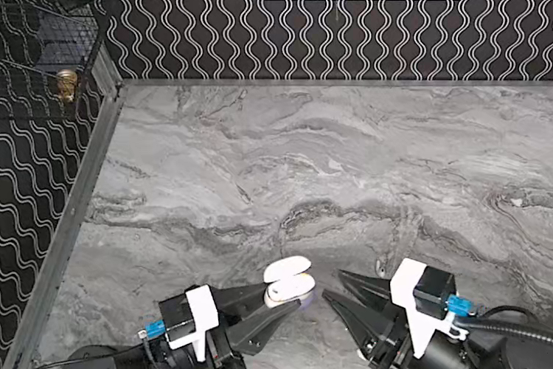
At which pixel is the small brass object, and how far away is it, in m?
(67, 78), 0.834 m
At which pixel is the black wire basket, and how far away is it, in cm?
(46, 3), 101.8 cm
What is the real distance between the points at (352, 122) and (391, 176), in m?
0.158
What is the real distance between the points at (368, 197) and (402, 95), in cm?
27.4
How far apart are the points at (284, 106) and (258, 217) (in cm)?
28.0
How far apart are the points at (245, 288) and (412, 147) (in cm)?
61.3
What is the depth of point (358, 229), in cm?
100.2
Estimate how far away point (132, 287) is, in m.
0.935
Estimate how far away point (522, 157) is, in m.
1.111
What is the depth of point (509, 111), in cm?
118.2
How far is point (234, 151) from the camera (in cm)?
111.4
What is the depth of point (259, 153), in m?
1.112
